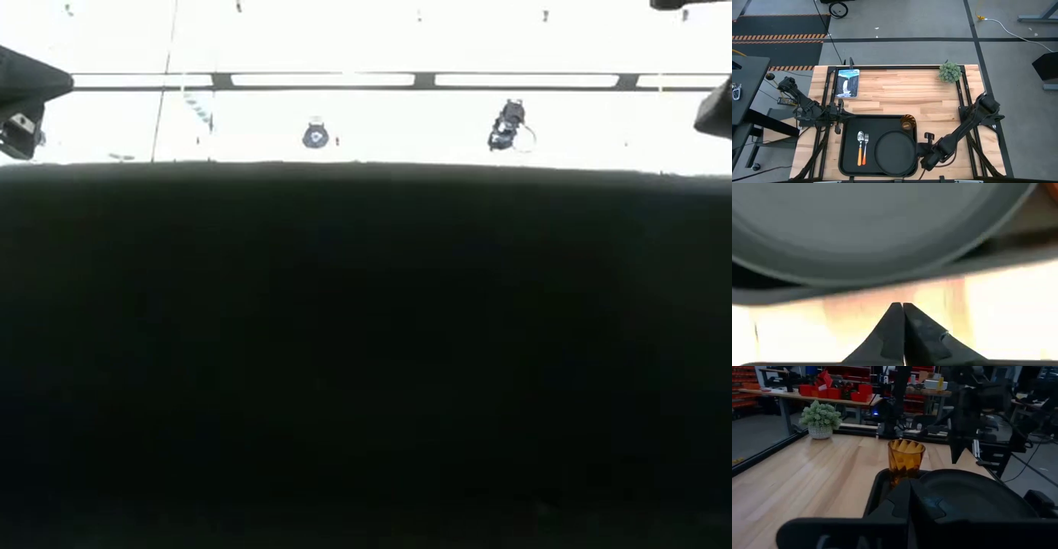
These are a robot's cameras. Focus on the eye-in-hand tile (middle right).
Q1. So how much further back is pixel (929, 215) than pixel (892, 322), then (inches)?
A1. 2.4in

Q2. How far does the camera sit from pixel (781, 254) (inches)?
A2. 5.2in

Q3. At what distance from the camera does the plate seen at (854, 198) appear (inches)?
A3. 5.6in

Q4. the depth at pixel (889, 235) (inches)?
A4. 5.5in

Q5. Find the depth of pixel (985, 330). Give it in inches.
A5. 6.3in

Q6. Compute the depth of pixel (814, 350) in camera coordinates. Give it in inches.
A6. 5.9in

